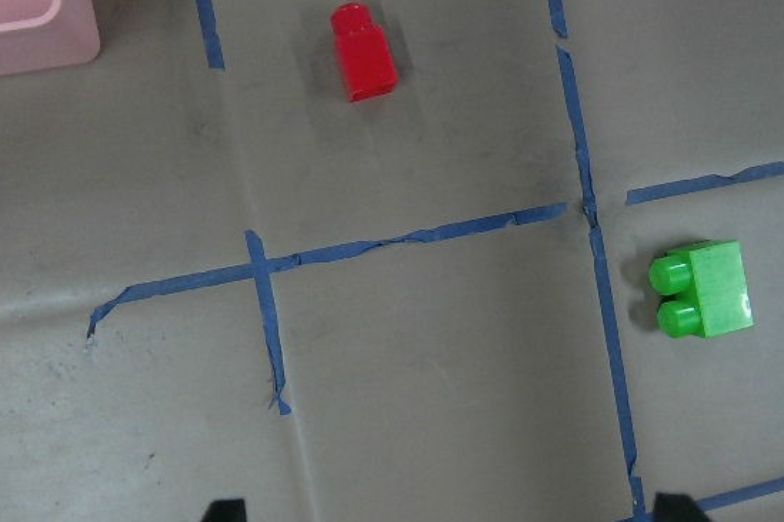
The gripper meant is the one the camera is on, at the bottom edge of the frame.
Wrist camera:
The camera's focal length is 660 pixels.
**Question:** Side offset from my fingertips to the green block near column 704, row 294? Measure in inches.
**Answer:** From here, 7.8in to the right.

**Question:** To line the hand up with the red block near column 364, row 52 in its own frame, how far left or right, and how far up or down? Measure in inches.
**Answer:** You'd move 1.3in to the left and 6.6in up.

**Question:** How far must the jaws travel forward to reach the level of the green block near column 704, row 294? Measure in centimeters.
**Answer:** That'd be 30.2cm.

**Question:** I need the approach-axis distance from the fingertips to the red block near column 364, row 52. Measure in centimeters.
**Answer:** The red block near column 364, row 52 is 28.1cm ahead.

